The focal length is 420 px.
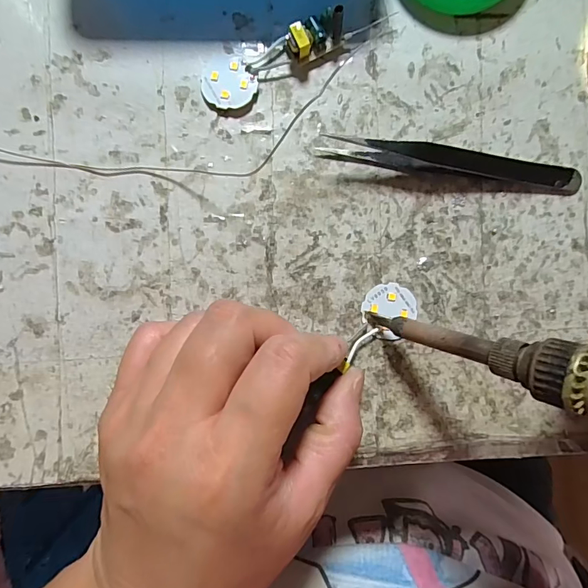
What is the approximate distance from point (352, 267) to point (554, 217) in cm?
9.3

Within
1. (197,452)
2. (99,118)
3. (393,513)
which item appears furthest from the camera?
(393,513)

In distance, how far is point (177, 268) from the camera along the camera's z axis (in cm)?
17.9

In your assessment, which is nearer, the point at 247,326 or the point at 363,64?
the point at 247,326

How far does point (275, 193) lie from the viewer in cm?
18.0

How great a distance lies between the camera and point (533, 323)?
7.26 inches

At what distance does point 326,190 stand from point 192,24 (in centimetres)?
9.1

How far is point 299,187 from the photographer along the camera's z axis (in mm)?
180

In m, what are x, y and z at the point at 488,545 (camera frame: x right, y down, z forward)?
(0.125, 0.162, 0.272)

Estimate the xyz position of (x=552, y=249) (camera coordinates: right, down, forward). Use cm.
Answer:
(11.4, -2.0, 18.5)

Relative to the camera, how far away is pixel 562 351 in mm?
116

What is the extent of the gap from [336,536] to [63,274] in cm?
22.6

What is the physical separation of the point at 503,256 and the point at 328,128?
95mm

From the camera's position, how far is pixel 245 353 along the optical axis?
0.14m

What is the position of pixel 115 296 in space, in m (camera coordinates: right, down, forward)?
(-0.076, 0.001, 0.178)

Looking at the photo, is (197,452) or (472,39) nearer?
(197,452)

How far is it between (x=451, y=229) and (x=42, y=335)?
0.594 feet

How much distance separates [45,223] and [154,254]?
0.05m

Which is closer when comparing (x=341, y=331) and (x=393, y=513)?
(x=341, y=331)

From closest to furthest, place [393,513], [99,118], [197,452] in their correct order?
[197,452], [99,118], [393,513]

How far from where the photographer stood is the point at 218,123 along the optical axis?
7.03 inches

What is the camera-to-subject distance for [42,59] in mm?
174

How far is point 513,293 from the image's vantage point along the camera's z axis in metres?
0.18
